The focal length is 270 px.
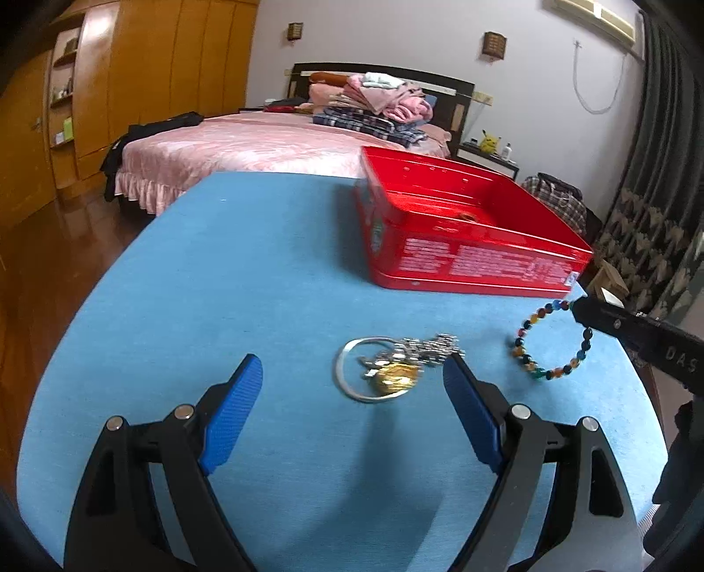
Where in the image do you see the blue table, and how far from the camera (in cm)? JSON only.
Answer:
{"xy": [242, 264], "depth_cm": 21.2}

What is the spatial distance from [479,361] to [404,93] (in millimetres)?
1379

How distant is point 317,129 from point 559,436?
137.0cm

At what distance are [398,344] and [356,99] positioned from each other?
1.436 m

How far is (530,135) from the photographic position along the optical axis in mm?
1630

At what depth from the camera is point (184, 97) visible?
200.6 centimetres

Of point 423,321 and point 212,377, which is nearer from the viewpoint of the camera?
point 212,377

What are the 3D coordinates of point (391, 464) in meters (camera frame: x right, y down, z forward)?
(0.019, 0.087, 0.112)

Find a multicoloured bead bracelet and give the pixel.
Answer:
(550, 341)

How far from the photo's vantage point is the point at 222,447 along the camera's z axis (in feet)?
0.218

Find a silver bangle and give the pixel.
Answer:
(348, 381)

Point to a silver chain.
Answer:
[429, 348]

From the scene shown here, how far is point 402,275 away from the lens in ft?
0.681

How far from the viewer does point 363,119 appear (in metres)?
1.208

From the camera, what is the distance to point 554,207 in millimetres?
1603

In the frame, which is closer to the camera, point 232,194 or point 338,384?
point 338,384

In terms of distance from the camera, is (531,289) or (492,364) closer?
(492,364)

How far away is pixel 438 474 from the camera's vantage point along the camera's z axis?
10.9 centimetres

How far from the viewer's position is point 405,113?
1.121m

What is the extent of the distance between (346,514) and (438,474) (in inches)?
1.96

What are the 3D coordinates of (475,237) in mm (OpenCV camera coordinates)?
(92, -39, 187)
